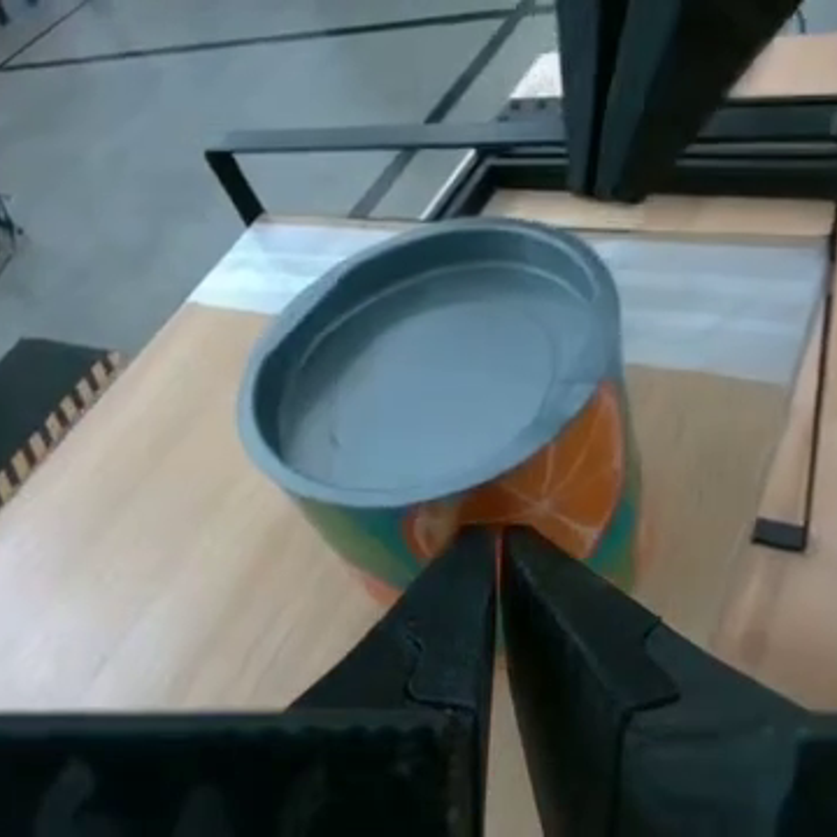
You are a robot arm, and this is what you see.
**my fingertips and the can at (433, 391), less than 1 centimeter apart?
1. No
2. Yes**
1. No

